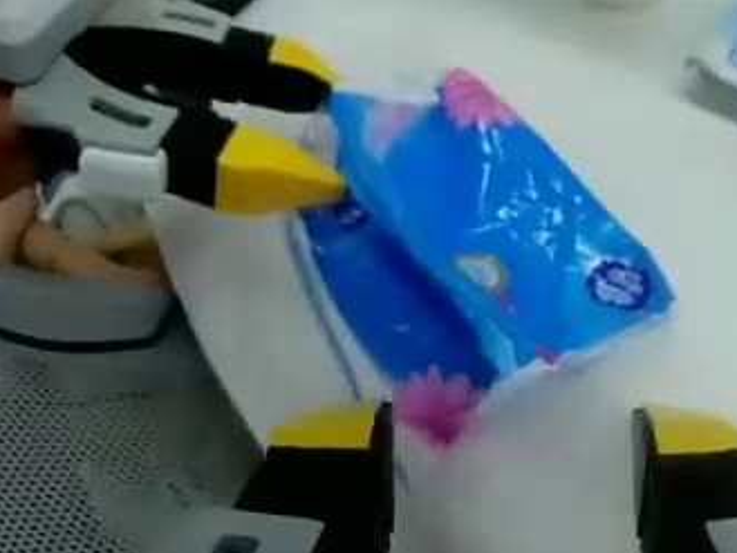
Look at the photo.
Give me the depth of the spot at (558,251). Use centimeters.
13.7 cm
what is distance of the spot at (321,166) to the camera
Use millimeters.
164 mm
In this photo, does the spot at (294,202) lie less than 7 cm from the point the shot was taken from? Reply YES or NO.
NO
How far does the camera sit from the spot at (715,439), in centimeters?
7.5 cm
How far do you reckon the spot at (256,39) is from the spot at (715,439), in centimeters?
20.8 cm
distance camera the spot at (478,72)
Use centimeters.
20.0 cm
